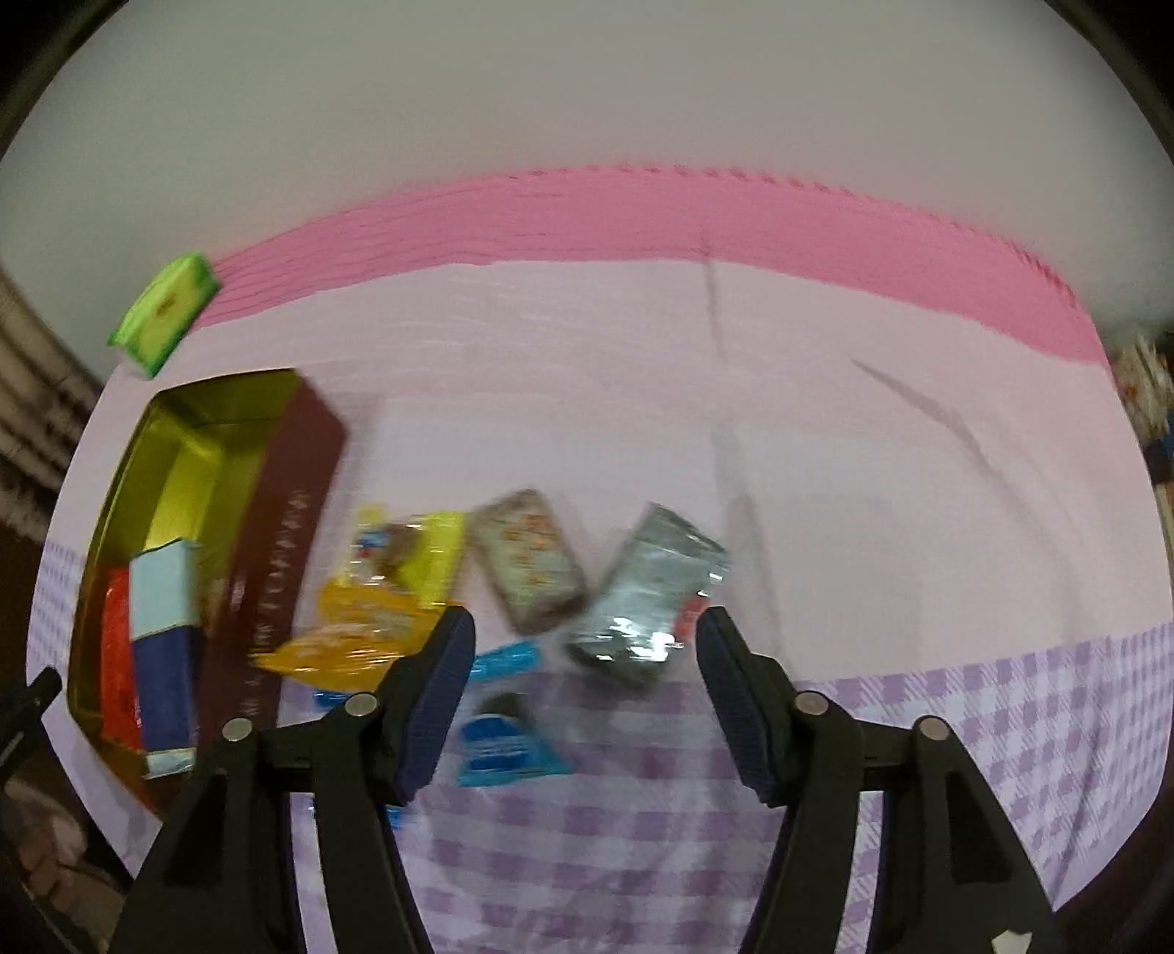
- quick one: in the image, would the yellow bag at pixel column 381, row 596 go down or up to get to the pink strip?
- up
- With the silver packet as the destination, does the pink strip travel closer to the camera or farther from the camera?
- closer
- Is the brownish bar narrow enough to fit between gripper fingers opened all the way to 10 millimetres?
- no
